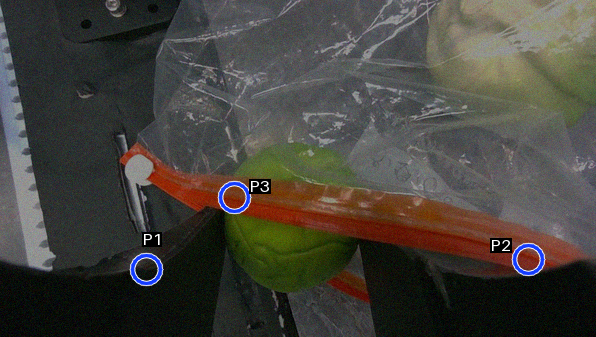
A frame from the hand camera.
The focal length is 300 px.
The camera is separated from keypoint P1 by 6.6 centimeters.
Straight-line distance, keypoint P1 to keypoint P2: 10.5 centimeters.
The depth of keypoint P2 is 9.0 centimeters.
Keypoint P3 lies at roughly 11.2 centimeters from the camera.
